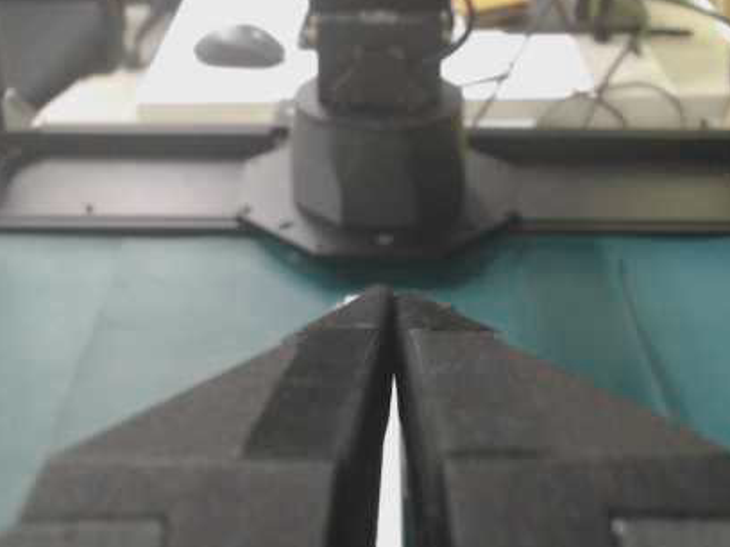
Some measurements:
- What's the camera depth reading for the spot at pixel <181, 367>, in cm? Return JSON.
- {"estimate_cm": 60}
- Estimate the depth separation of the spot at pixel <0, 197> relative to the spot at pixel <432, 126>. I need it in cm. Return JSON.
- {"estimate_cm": 12}
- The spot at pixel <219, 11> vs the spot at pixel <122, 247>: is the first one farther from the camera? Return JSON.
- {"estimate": true}
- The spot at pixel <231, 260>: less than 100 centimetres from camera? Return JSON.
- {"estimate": true}
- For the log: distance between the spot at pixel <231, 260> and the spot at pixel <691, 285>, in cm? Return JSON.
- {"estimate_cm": 27}
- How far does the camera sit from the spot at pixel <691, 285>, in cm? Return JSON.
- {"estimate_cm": 67}
